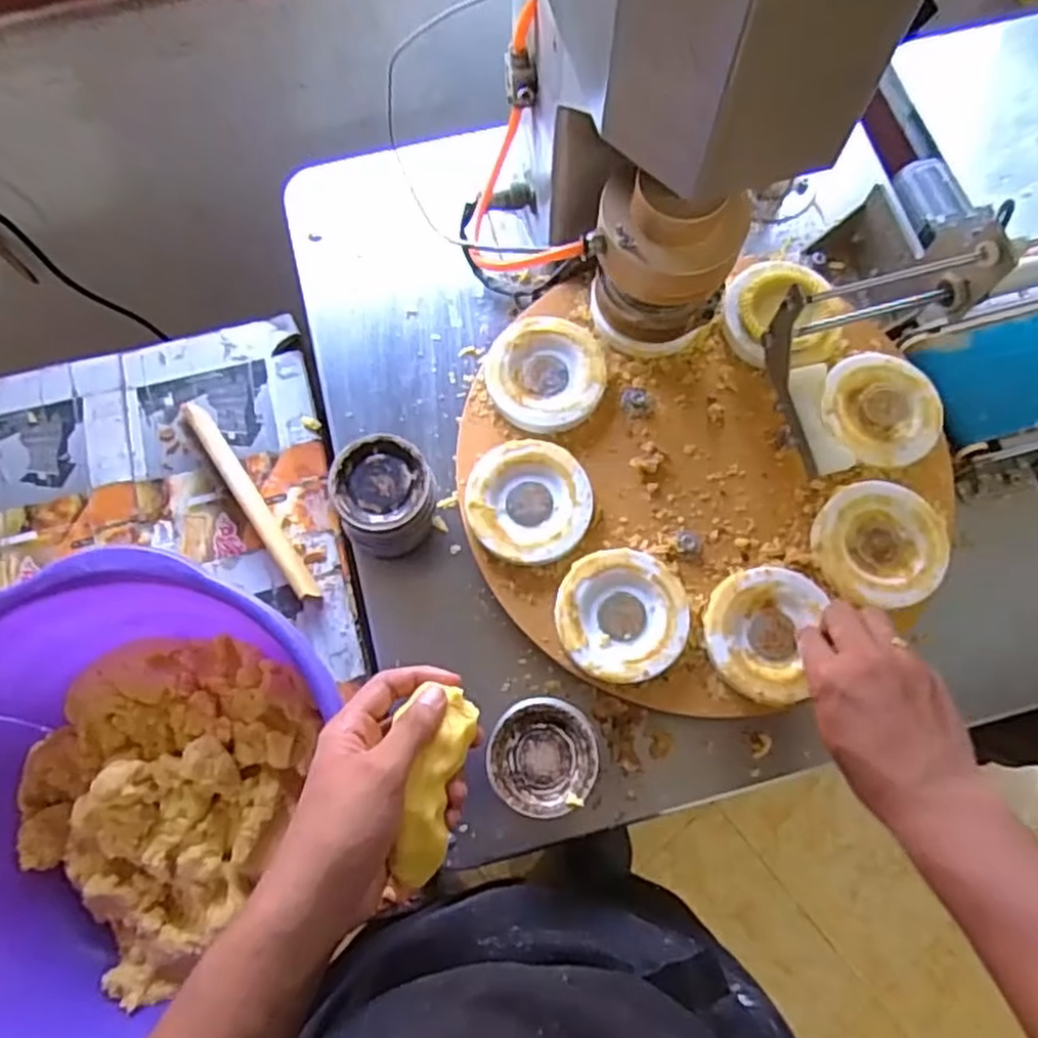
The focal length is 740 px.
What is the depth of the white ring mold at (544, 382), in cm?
61.8
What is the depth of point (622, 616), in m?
0.551
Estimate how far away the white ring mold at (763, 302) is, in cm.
62.6
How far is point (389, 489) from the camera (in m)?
0.558
